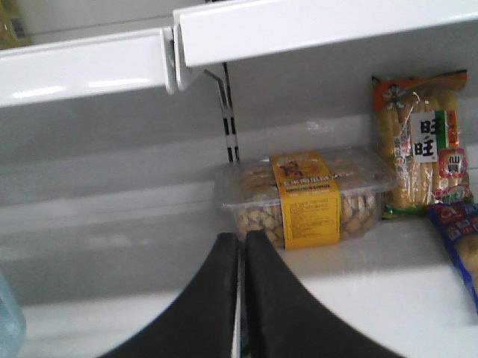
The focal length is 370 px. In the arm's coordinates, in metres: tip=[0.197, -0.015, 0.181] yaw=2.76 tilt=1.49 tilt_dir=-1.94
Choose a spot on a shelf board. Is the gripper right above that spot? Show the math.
Shelf board: at (92, 66)
Going straight down, the gripper lands: below the picture
Error right in the picture ~ -0.079 m
Error up in the picture ~ 0.128 m
Picture right, in the arm's axes = (cos(yaw), sin(yaw)) = (cos(2.76), sin(2.76)) = (-0.928, 0.372)
Picture up, in the arm's axes = (-sin(yaw), cos(yaw)) = (-0.372, -0.928)
Move = error right * picture right + error up * picture up = -0.079 * (-0.928, 0.372) + 0.128 * (-0.372, -0.928) = (0.026, -0.148) m
Target = tip + move = (0.197, -0.015) + (0.026, -0.148) = (0.223, -0.163) m
Distance to move = sqrt(0.026**2 + (-0.148)**2) = 0.150 m
Lined up (within 0.02 m)? 0.150 >= 0.02, so no
